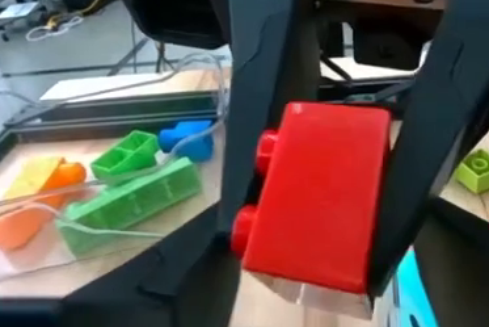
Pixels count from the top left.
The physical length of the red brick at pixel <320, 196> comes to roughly 0.030 m.
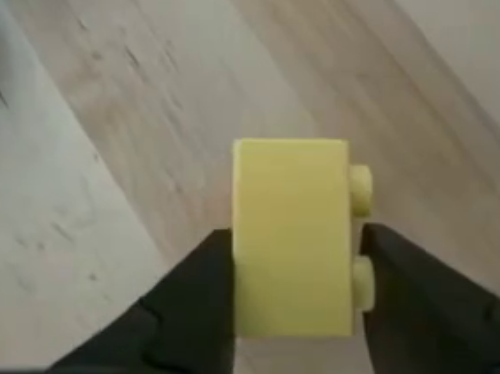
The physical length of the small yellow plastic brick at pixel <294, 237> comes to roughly 0.031 m.
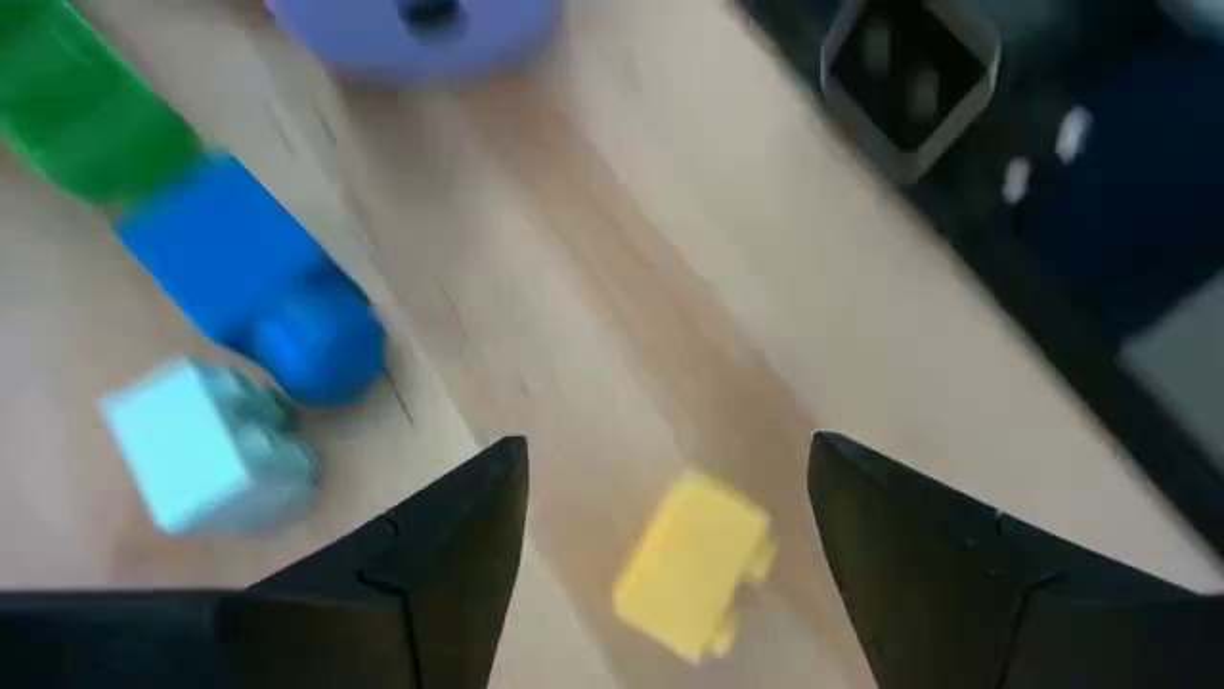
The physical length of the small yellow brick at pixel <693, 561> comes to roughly 0.032 m.
